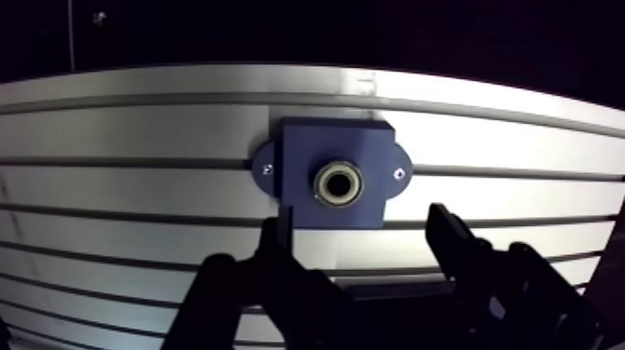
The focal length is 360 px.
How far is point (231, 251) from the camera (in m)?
0.296
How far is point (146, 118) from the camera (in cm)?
24.8
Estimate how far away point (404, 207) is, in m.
0.281
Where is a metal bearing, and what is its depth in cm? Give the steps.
Position in the image: (339, 185)
Endpoints: (313, 184), (363, 184)
Size in the image = 363 − 313 = 50 px
Physical size ≈ 3.3 cm
Depth = focal length × physical size / size in the image = 360 × 3.3 / 50 = 23.8 cm
